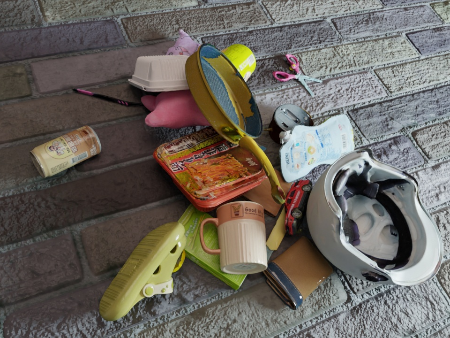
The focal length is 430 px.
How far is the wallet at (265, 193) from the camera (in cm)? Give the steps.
Edges: (279, 171), (257, 203)
True size across the line of sight ~ 7.8 cm
Size in pixels = sqrt((279 - 257)**2 + (203 - 171)**2) = 39 px
Depth = focal length * true size / size in pixels = 430 * 7.8 / 39 = 86.0 cm
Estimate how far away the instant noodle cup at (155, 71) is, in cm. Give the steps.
Edges: (128, 80), (186, 79)
True size across the line of sight ~ 11.9 cm
Size in pixels = sqrt((186 - 128)**2 + (80 - 79)**2) = 58 px
Depth = focal length * true size / size in pixels = 430 * 11.9 / 58 = 88.2 cm
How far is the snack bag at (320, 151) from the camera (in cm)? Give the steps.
Edges: (280, 161), (352, 128)
True size across the line of sight ~ 16.8 cm
Size in pixels = sqrt((352 - 280)**2 + (161 - 128)**2) = 79 px
Depth = focal length * true size / size in pixels = 430 * 16.8 / 79 = 91.4 cm
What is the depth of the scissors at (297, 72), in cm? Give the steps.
Edges: (274, 71), (314, 95)
True size across the line of sight ~ 11.5 cm
Size in pixels = sqrt((314 - 274)**2 + (95 - 71)**2) = 47 px
Depth = focal length * true size / size in pixels = 430 * 11.5 / 47 = 105.2 cm
